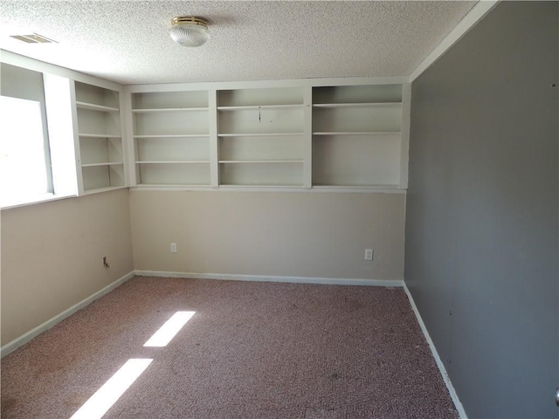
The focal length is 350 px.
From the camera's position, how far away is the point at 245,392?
2129 millimetres

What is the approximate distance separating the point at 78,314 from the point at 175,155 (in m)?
1.94

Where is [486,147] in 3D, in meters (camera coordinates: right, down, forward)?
(0.95, -0.28, 1.61)

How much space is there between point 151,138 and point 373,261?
2.93m

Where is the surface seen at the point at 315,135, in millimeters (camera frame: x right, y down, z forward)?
(403, -820, 3865)

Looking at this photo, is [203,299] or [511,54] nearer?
[511,54]

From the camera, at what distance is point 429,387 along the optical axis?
2152 millimetres

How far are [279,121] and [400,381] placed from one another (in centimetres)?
280

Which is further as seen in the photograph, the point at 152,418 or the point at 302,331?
the point at 302,331

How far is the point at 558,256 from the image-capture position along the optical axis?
1053mm

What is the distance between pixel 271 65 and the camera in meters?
2.99

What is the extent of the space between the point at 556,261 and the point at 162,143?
3.89 metres

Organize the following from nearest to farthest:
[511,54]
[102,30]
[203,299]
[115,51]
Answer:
[511,54] → [102,30] → [115,51] → [203,299]

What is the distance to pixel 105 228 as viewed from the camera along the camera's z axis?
12.0 feet

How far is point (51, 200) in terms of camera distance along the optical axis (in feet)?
9.52

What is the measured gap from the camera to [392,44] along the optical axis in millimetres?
2395

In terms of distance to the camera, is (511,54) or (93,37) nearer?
(511,54)

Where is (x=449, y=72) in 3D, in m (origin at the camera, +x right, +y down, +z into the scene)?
(1.06, -0.86, 2.18)

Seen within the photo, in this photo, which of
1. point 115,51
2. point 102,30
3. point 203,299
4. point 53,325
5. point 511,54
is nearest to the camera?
point 511,54

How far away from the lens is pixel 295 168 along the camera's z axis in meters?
3.98

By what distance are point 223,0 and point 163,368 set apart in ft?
7.41

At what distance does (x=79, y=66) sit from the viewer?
9.64ft

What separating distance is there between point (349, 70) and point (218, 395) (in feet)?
9.26
